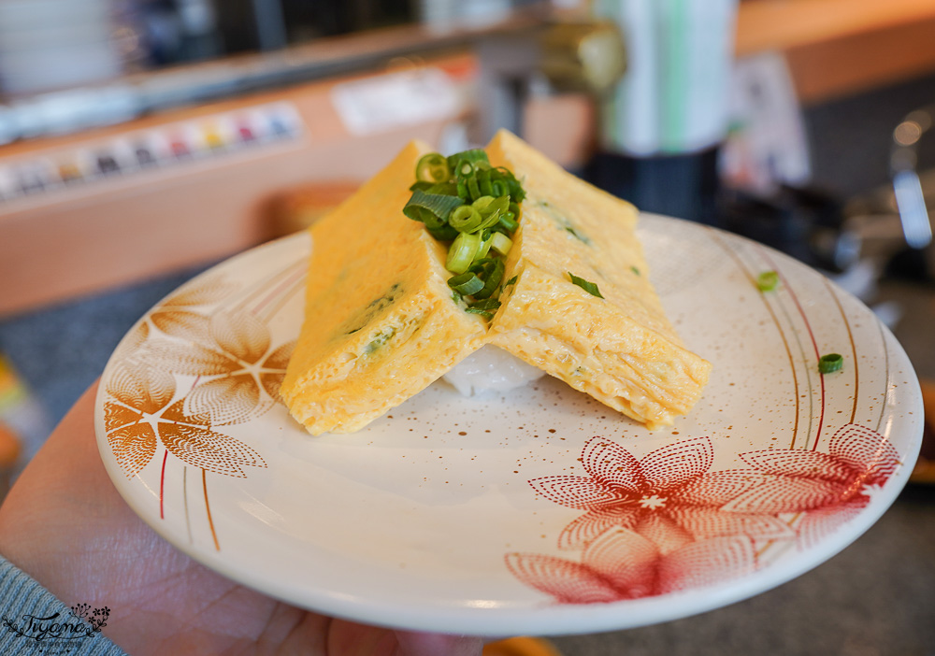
Does the gap between the lens and the white ceramic plate at pixel column 517, row 457 exceed 42 centimetres? (Y/N)

N.

What's the 3D distance the white ceramic plate at pixel column 517, row 457 to the rolled egg omelet slice at pixel column 582, row 319? No need to be exact.

3 centimetres.

How far does the layered egg omelet at pixel column 532, row 321 lie from the point of view of this shot? No need to be exact.

17 centimetres.

From where this photo was taken, how far away is the rolled egg omelet slice at pixel column 582, row 319? No need to be exact.

17 centimetres.

how far is the white rice ball at pixel column 490, row 372 from the point at column 521, row 452 in real life
No need to be exact.

2 centimetres.

How far into the scene is the white rice ball at pixel column 490, row 372, counting from the camera? No need to be exact.

19 centimetres.

i need the depth for the point at column 512, row 430
No need to be exact.

18 centimetres.

closer one? the point at column 411, row 542 / the point at column 324, row 413

The point at column 411, row 542.

